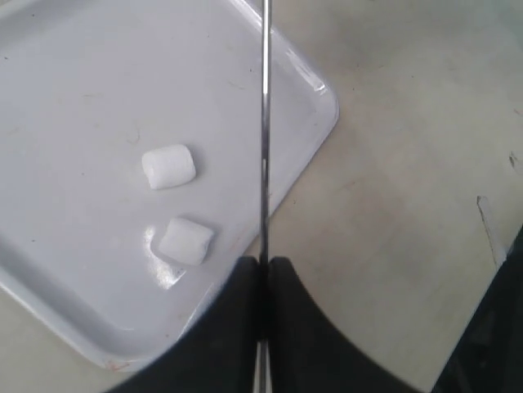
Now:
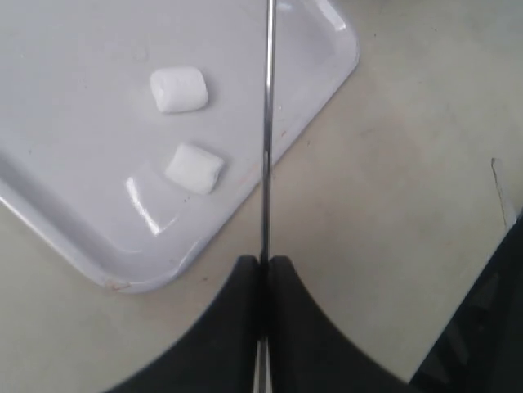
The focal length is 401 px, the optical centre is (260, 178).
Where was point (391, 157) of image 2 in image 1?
[377, 206]
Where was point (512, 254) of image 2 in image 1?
[505, 289]
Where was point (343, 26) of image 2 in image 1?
[322, 86]
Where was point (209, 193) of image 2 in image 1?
[201, 263]
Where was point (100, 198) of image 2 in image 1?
[97, 279]
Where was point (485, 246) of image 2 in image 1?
[476, 286]
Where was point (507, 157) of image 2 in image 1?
[493, 194]
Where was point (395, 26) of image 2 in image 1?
[372, 79]
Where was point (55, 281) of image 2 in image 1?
[57, 365]
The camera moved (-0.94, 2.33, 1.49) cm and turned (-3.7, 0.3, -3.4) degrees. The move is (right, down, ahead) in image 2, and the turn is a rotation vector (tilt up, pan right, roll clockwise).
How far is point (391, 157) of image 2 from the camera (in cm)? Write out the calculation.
Match in image 1: (377, 206)
Lens distortion: small
Corrected for the turn = (377, 206) rotated by (3.7, -0.3, 3.4) degrees = (373, 187)
Shift in y = 187 - 157 = 30 px
Pixels from centre = 187 - 178 = 9 px
Depth = (focal length · move down - pixels from centre · move ahead) / shift = (401 · 2.33 - 9 · 1.49) / 30 = (934.33 - 13.41) / 30 = 920.92 / 30 = 30.7 cm
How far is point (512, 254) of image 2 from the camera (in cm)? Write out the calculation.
Match in image 1: (505, 289)
Lens distortion: small
Corrected for the turn = (505, 289) rotated by (3.7, -0.3, 3.4) degrees = (492, 275)
Shift in y = 275 - 254 = 21 px
Pixels from centre = 275 - 178 = 97 px
Depth = (focal length · move down - pixels from centre · move ahead) / shift = (401 · 2.33 - 97 · 1.49) / 21 = (934.33 - 144.53) / 21 = 789.8 / 21 = 37.6 cm
